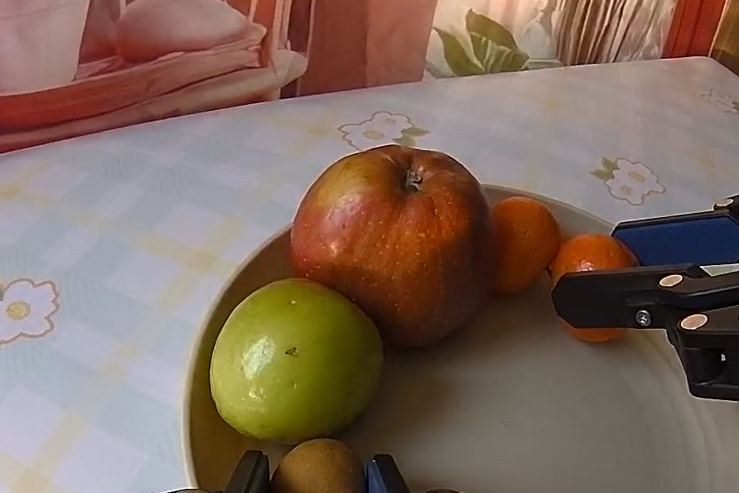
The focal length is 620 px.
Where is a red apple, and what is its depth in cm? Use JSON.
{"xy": [392, 224], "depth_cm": 17.4}
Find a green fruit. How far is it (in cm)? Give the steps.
Position in the image: (295, 360)
Edges: (213, 351), (380, 371)
Size in the image = sqrt((380 - 213)**2 + (371 - 351)**2) = 168 px
Real size ~ 4.6 cm
Distance = focal length * real size / size in the image = 620 * 4.6 / 168 = 17.0 cm
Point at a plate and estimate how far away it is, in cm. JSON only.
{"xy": [512, 412], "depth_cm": 19.7}
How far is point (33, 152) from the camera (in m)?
0.289
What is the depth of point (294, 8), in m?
0.399
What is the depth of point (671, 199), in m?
0.293
